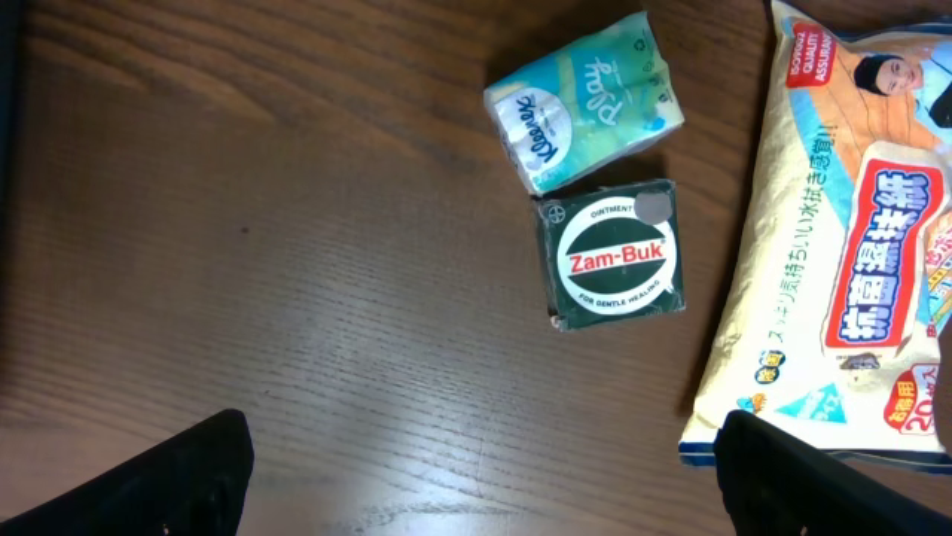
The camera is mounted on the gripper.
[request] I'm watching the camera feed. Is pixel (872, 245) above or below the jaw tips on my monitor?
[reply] In the camera image, pixel (872, 245) is above the jaw tips.
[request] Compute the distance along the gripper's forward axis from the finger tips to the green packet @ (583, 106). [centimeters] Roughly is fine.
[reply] Around 14 centimeters to go.
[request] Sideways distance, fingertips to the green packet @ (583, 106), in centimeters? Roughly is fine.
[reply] Around 4 centimeters right.
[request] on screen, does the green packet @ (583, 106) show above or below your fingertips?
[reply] In the image, the green packet @ (583, 106) is above the fingertips.
